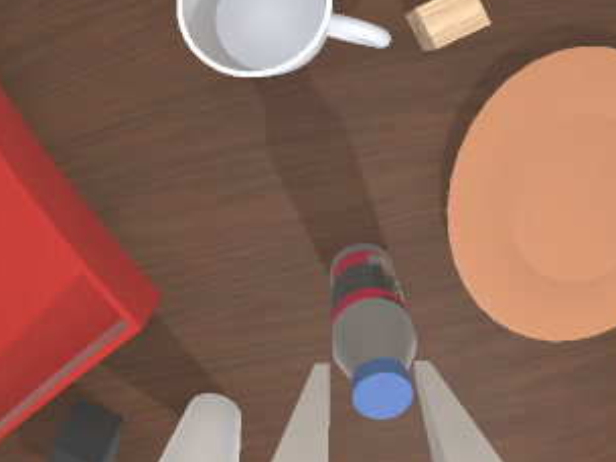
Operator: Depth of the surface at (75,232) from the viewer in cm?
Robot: approximately 32.1 cm
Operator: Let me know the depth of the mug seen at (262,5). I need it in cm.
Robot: approximately 29.6 cm
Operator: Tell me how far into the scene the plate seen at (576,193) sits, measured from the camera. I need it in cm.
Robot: approximately 32.9 cm
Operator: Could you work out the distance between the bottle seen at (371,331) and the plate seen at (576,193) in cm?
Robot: approximately 21.1 cm
